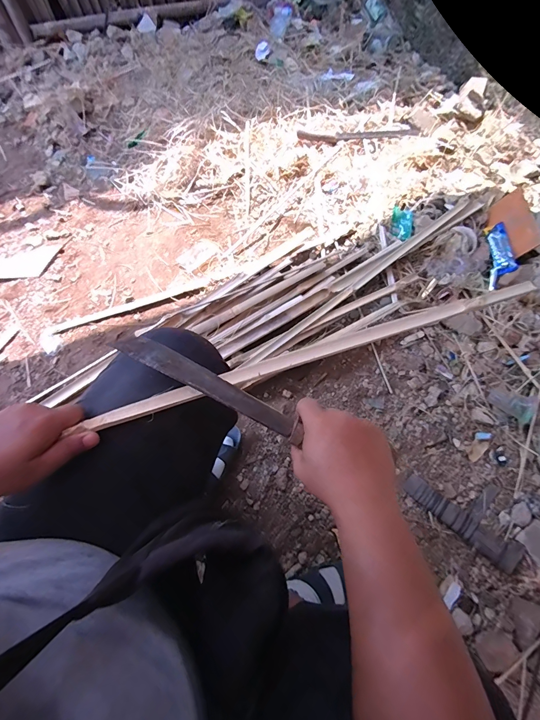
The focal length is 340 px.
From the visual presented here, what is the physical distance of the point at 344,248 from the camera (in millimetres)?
1016

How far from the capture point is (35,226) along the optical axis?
108.5cm

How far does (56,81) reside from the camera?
1.360 m

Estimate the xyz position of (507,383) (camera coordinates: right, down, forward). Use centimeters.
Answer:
(58.1, 5.8, 83.9)

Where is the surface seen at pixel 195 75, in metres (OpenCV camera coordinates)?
(-0.291, -1.116, 1.346)

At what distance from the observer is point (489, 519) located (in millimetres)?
726

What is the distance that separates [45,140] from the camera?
1264 millimetres

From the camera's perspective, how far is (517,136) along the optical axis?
1.139 meters

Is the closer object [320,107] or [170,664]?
[170,664]

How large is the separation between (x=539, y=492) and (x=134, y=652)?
2.793 ft

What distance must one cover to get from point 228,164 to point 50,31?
1.068 m

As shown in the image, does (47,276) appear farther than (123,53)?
No

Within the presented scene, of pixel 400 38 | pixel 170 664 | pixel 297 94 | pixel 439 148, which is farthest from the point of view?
pixel 400 38

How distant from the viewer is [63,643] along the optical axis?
23.9cm

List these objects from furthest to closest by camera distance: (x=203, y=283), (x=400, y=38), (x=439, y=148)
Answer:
(x=400, y=38), (x=439, y=148), (x=203, y=283)

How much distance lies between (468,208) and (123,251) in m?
1.001

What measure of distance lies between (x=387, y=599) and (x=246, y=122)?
1321 mm

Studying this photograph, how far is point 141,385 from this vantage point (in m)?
0.398

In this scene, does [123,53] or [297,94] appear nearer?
[297,94]

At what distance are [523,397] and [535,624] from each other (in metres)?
0.455

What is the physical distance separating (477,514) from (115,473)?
73.4 cm

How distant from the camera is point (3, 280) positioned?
980mm

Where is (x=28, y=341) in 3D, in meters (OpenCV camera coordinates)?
(-0.629, -0.048, 0.896)
